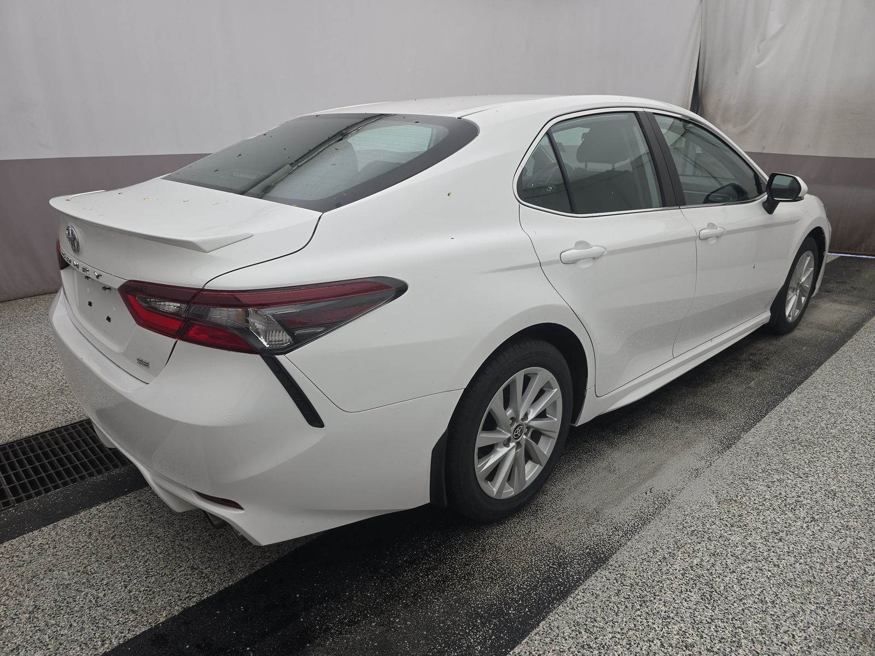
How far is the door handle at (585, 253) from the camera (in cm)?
192.9
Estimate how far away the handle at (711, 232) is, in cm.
257.9
